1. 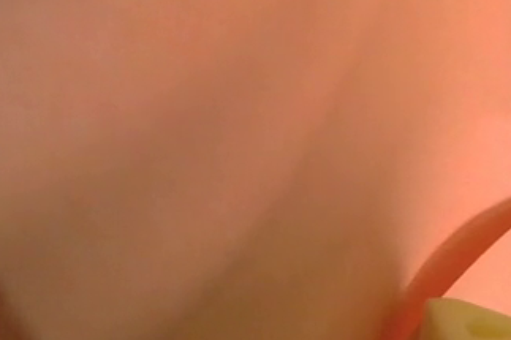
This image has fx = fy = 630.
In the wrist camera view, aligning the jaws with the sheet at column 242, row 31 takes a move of 10 mm to the left and 51 mm up.
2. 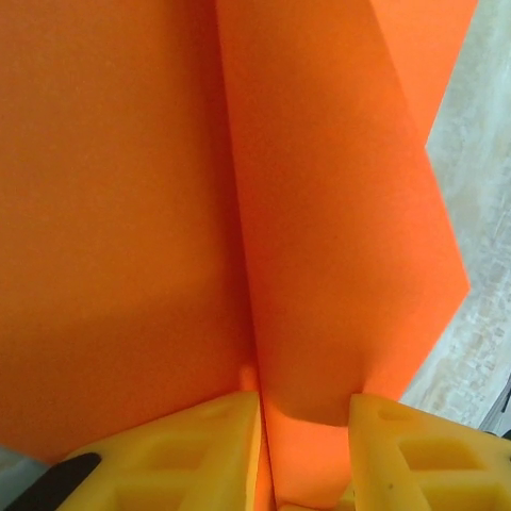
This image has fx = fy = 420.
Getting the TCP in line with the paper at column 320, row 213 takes 3 mm to the right and 44 mm up.
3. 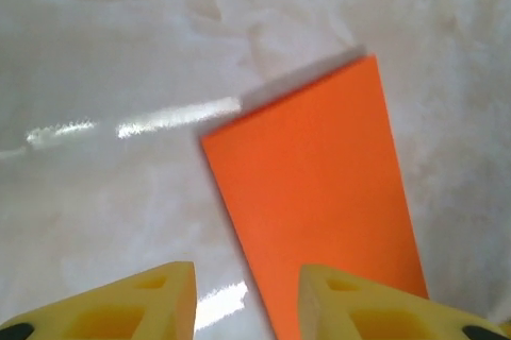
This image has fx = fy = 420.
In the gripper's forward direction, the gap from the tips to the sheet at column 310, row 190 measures 80 mm.
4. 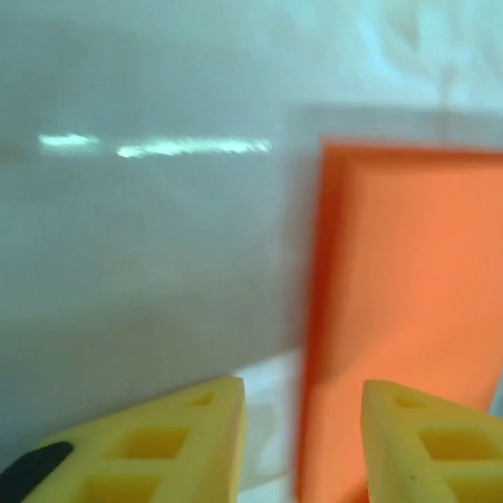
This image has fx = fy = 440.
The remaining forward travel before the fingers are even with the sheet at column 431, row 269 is 23 mm.
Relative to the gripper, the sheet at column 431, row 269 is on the right.
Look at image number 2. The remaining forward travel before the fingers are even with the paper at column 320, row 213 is 8 mm.
